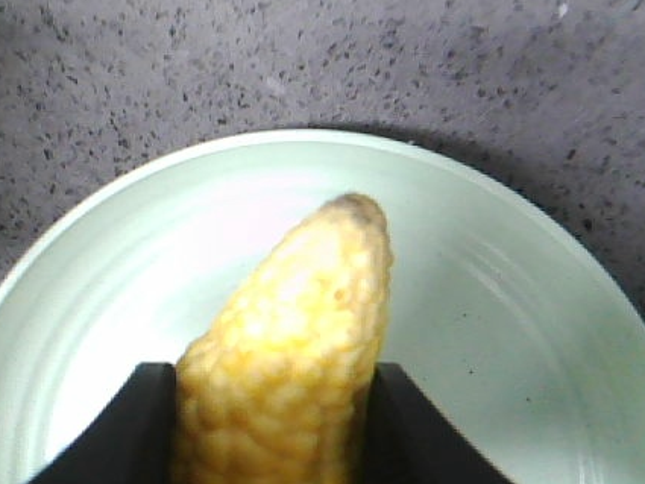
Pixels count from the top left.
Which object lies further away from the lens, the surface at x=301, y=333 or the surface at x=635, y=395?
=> The surface at x=635, y=395
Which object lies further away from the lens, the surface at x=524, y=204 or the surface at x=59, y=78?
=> The surface at x=59, y=78
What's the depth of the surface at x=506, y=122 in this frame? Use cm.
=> Approx. 21.5 cm
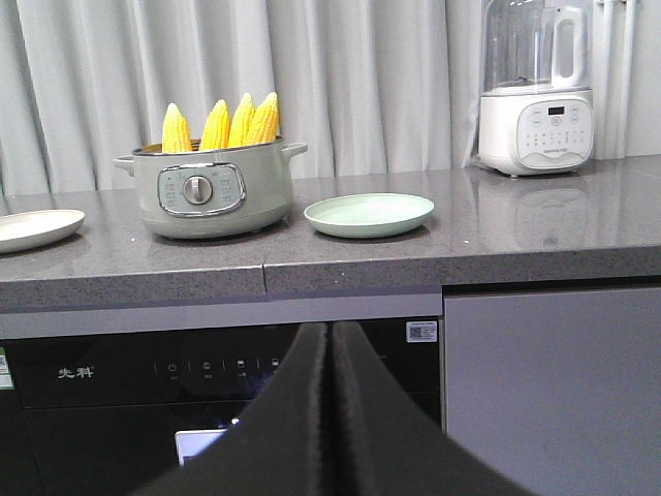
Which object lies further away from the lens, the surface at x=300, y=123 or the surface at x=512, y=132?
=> The surface at x=300, y=123
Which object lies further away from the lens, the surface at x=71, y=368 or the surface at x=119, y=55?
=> The surface at x=119, y=55
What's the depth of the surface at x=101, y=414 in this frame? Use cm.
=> Approx. 73.0 cm
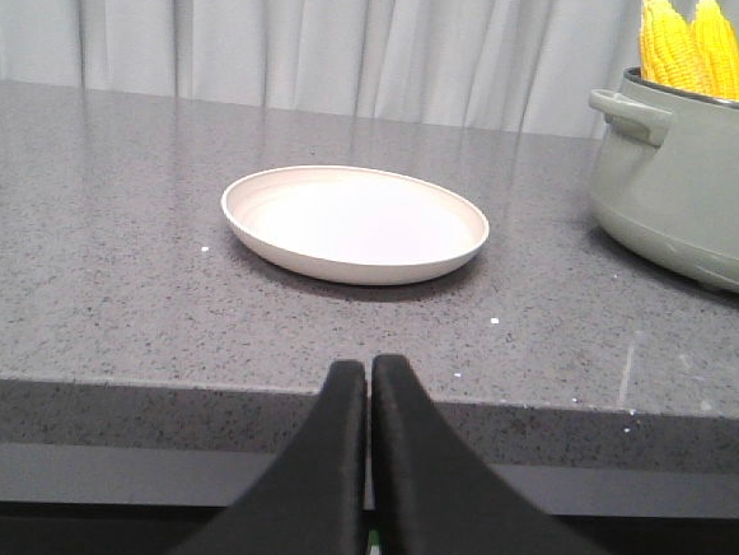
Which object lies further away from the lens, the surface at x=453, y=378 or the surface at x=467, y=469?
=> The surface at x=453, y=378
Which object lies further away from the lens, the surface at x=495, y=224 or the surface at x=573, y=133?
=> The surface at x=573, y=133
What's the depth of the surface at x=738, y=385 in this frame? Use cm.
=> Approx. 36.1 cm
